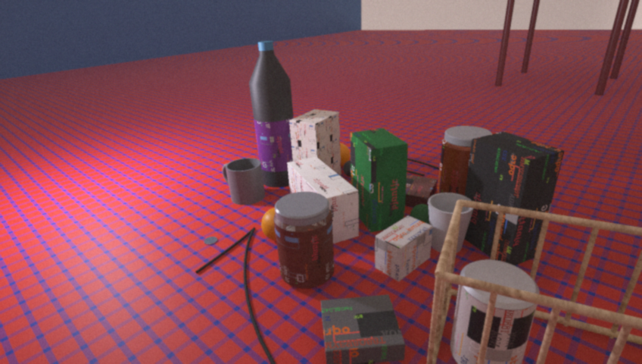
(1) Does the bottle at 272,116 lie beyond 10 inches of the camera? Return a boolean.
Solution: true
(2) Length of the straight line joining the surface at 297,77 and the cup at 444,218, in inches? No need to be exact. Tell me briefly.
Solution: ~69 inches
(3) Can you estimate how far the box at 419,189 is from the bottle at 272,116, in inches? No need to be exact. Tell me briefly.
Solution: Approximately 13 inches.
(4) Could you figure out which of the surface at 316,196 and the surface at 621,337 is farther away? Answer in a sentence.
Solution: The surface at 316,196 lies farther out.
(5) Q: distance between the surface at 316,196 and the surface at 350,241, in inches? No need to be exact. Tell me briefly.
Solution: Estimated: 6 inches.
(6) I want to know how far the surface at 530,93 is from the surface at 319,334. [inches] No need to be exact. Answer in a sentence.
Solution: It comes to 58 inches.
(7) Please report the distance between the lens and the surface at 241,190. [inches] No need to be exact. Answer in a sentence.
Solution: The depth is 30 inches.
